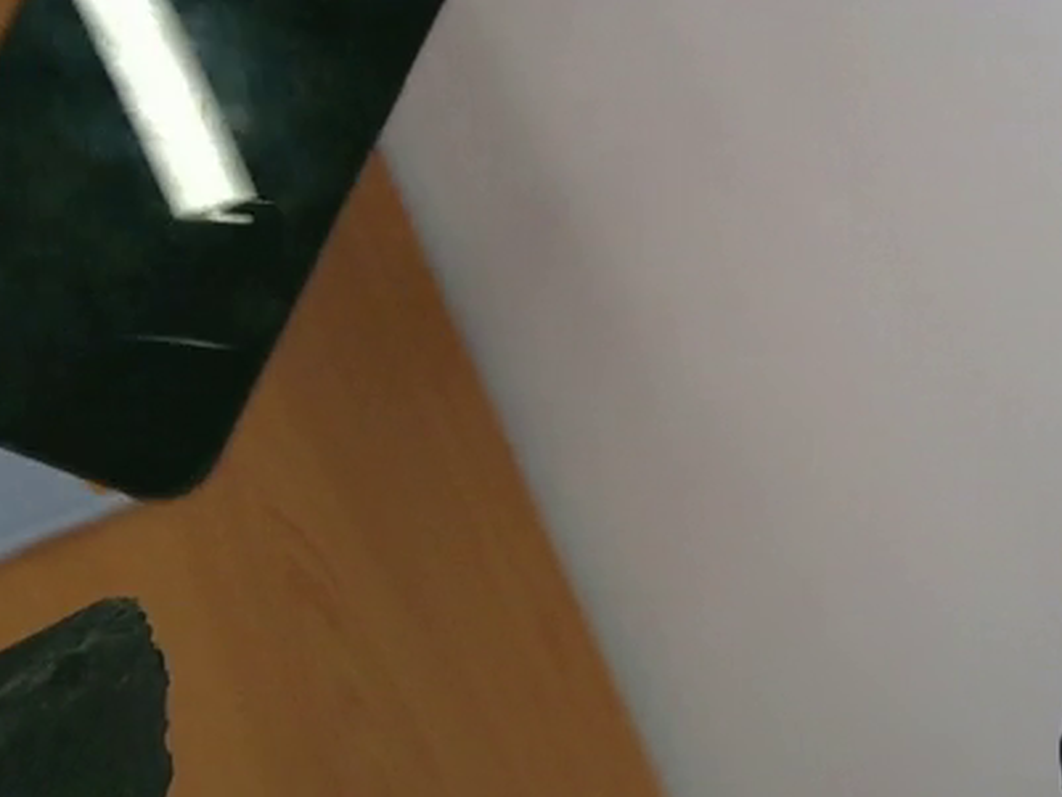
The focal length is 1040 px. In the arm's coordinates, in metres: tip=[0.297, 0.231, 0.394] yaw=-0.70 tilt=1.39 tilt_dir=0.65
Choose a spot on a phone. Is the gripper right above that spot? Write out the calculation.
Phone: at (88, 284)
Where the gripper would land: below the picture
Gap right in the picture: about -0.035 m
Gap up in the picture: about 0.100 m
Picture right, in the arm's axes = (cos(yaw), sin(yaw)) = (cos(-0.70), sin(-0.70)) = (0.765, -0.644)
Picture up, in the arm's axes = (-sin(yaw), cos(yaw)) = (0.644, 0.765)
Move = gap right * picture right + gap up * picture up = -0.035 * (0.765, -0.644) + 0.100 * (0.644, 0.765) = (0.038, 0.099) m
New position = tip + move = (0.297, 0.231) + (0.038, 0.099) = (0.335, 0.330) m
Distance to move = sqrt(0.038^2 + 0.099^2) = 0.106 m
Lined up (within 0.02 m)? 0.106 >= 0.02, so no
